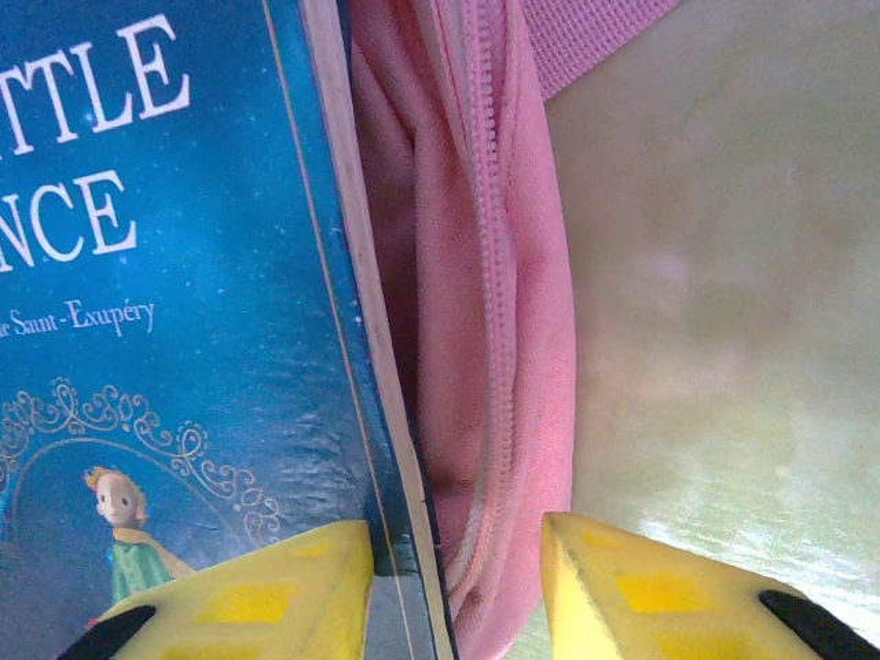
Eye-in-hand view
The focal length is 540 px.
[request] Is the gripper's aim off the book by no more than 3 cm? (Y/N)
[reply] N
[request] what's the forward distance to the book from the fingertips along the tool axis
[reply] 1.5 cm
